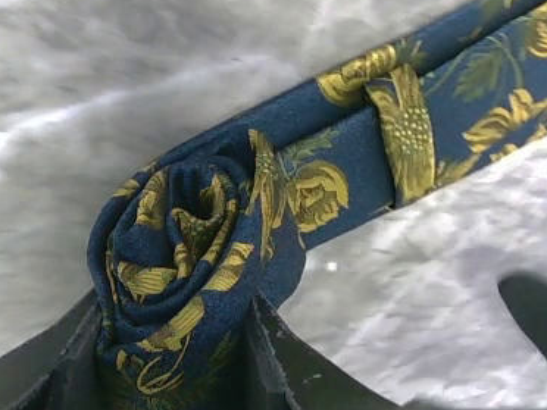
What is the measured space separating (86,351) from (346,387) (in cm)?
4.6

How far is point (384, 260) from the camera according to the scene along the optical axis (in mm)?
216

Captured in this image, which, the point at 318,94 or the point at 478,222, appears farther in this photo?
the point at 478,222

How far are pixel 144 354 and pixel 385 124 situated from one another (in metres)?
0.097

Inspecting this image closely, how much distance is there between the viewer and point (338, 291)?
0.697 ft

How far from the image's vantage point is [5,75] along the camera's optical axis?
0.134 metres

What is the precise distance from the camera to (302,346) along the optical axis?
4.05 inches

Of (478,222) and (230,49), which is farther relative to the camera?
(478,222)

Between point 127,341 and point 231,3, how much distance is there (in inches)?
3.59

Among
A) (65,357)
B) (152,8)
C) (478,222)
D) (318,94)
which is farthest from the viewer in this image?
(478,222)

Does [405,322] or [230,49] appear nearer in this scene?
[230,49]

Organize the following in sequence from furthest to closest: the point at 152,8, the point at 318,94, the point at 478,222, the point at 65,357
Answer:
the point at 478,222, the point at 318,94, the point at 152,8, the point at 65,357

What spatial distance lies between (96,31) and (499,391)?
0.249 metres

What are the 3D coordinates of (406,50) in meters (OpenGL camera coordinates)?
(0.039, 0.046, -0.178)

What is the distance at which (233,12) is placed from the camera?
0.154 meters

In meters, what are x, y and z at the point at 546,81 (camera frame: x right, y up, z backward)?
(0.087, 0.039, -0.196)

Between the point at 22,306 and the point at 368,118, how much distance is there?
11.4 cm

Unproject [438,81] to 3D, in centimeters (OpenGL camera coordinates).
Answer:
(4.8, 3.6, -17.9)

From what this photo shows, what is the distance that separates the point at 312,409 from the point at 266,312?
0.165 feet

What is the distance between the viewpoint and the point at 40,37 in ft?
0.441

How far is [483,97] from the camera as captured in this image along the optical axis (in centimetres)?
18.6

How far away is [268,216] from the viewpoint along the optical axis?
134mm

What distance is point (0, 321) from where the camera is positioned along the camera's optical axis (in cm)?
15.8
